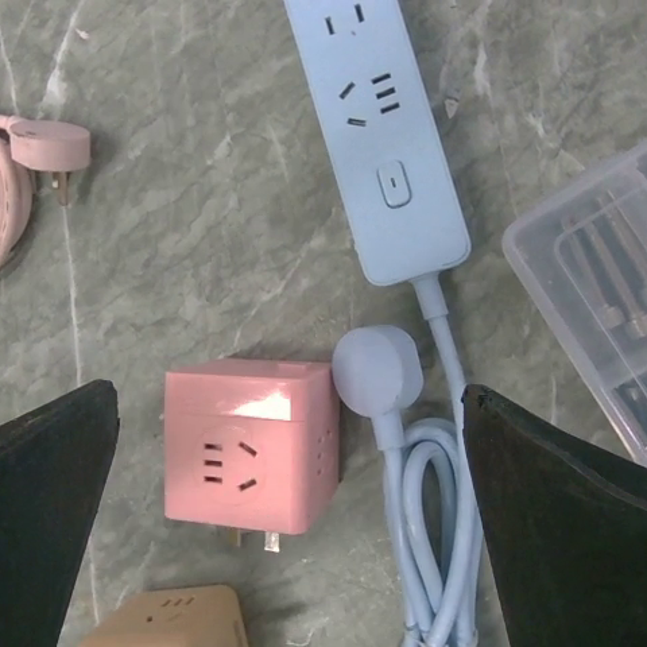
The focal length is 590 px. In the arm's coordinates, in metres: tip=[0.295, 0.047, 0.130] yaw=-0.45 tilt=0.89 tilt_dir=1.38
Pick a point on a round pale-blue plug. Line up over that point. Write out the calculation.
Round pale-blue plug: at (376, 371)
Where the gripper would land: (362, 364)
Error right in the image ≈ 0.007 m
Error up in the image ≈ -0.002 m
Image right, in the arm's axes = (cos(yaw), sin(yaw)) = (cos(-0.45), sin(-0.45)) = (0.900, -0.435)
Image up, in the arm's axes = (-sin(yaw), cos(yaw)) = (0.435, 0.900)
Move = error right × image right + error up × image up = 0.007 × (0.900, -0.435) + (-0.002) × (0.435, 0.900) = (0.005, -0.005) m
New position = tip + move = (0.295, 0.047) + (0.005, -0.005) = (0.300, 0.042) m
Length of the move = √(0.005² + (-0.005)²) = 0.007 m
Already lined up (within 0.02 m)? 0.007 < 0.02, so yes
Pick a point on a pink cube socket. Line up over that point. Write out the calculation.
Pink cube socket: at (251, 438)
Where the gripper would land: (362, 364)
Error right in the image ≈ -0.037 m
Error up in the image ≈ -0.027 m
Image right, in the arm's axes = (cos(yaw), sin(yaw)) = (cos(-0.45), sin(-0.45)) = (0.900, -0.435)
Image up, in the arm's axes = (-sin(yaw), cos(yaw)) = (0.435, 0.900)
Move = error right × image right + error up × image up = -0.037 × (0.900, -0.435) + (-0.027) × (0.435, 0.900) = (-0.045, -0.008) m
New position = tip + move = (0.295, 0.047) + (-0.045, -0.008) = (0.250, 0.039) m
Length of the move = √((-0.045)² + (-0.008)²) = 0.046 m
Already lined up (within 0.02 m)? 0.046 ≥ 0.02, so no
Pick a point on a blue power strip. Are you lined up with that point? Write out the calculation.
Blue power strip: at (375, 123)
Where the gripper would land: (362, 364)
Error right in the image ≈ 0.004 m
Error up in the image ≈ 0.097 m
Image right, in the arm's axes = (cos(yaw), sin(yaw)) = (cos(-0.45), sin(-0.45)) = (0.900, -0.435)
Image up, in the arm's axes = (-sin(yaw), cos(yaw)) = (0.435, 0.900)
Move = error right × image right + error up × image up = 0.004 × (0.900, -0.435) + 0.097 × (0.435, 0.900) = (0.046, 0.086) m
New position = tip + move = (0.295, 0.047) + (0.046, 0.086) = (0.341, 0.133) m
Length of the move = √(0.046² + 0.086²) = 0.098 m
Lined up (within 0.02 m)? 0.098 ≥ 0.02, so no
